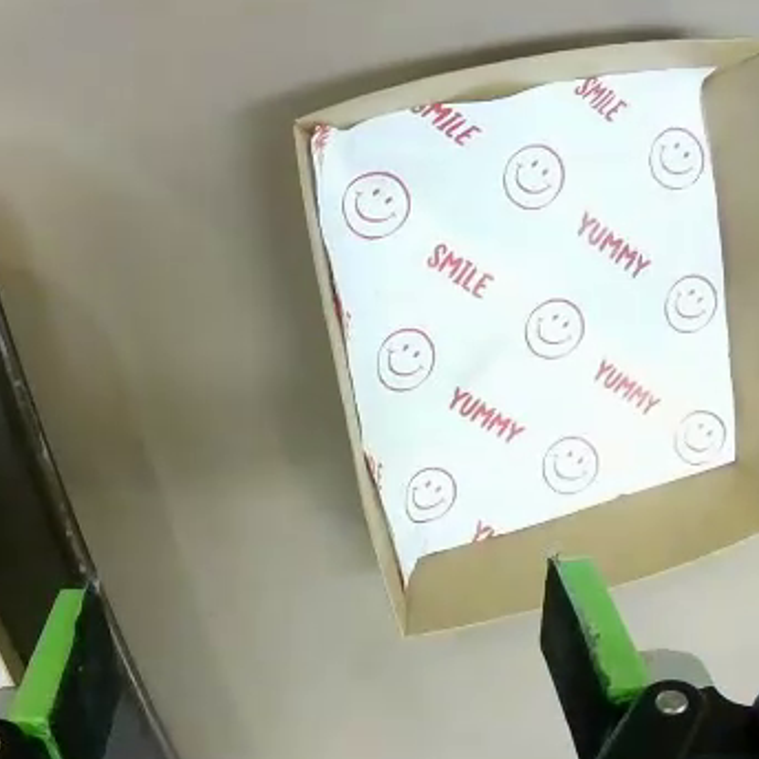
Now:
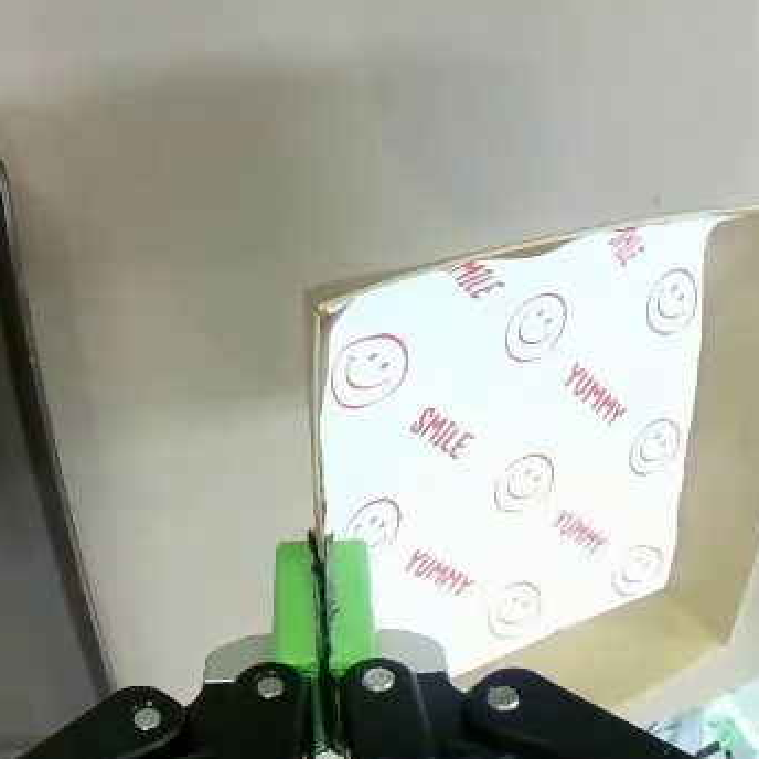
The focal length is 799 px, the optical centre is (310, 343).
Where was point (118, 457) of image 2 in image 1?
[244, 667]
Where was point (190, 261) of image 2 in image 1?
[332, 374]
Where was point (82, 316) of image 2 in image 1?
[164, 476]
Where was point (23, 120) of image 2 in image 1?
[22, 170]
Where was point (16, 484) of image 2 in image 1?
hidden
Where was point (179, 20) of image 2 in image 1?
out of view
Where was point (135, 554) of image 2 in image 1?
out of view
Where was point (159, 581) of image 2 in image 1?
out of view
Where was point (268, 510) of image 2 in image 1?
[472, 711]
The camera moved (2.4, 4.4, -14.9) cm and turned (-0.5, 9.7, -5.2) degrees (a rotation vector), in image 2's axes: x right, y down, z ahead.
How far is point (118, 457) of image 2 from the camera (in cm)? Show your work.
In image 1: (244, 667)
Lens distortion: too large to triangulate
Depth ≈ 39.2 cm
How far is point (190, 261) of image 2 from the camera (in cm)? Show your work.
In image 1: (332, 374)
Lens distortion: small
With the camera's turn undone = (332, 374) rotated by (0.5, -9.7, 5.2) degrees = (194, 363)
Parallax in y = 363 − 261 = 102 px
Pixels from centre = 363 − 343 = 20 px
Depth = (focal length × move down − pixels from centre × move ahead) ÷ parallax = (799 × 4.4 − 20 × (-14.9)) ÷ 102 = (3515.6 − (-298)) ÷ 102 = 3813.6 ÷ 102 = 37.4 cm
